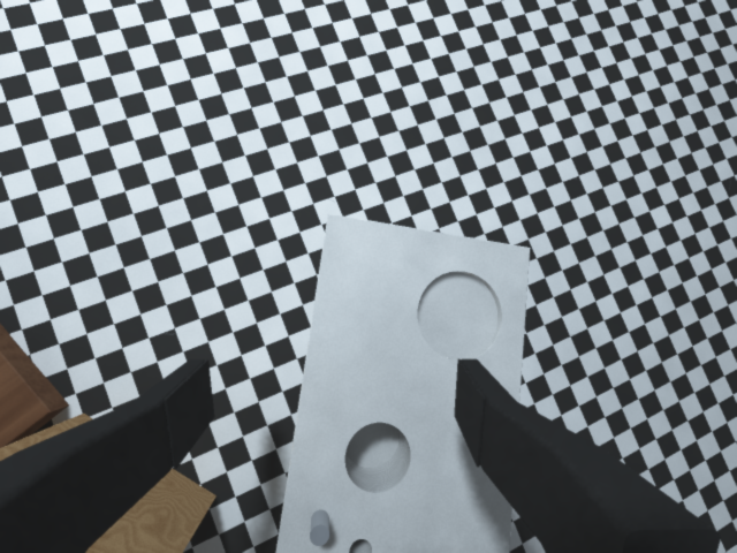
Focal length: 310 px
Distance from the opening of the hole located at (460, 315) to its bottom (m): 0.004 metres
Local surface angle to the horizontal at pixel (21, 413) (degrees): 0°
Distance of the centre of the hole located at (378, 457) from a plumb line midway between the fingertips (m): 0.042 metres
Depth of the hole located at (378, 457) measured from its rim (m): 0.022 metres
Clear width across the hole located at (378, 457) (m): 0.029 metres
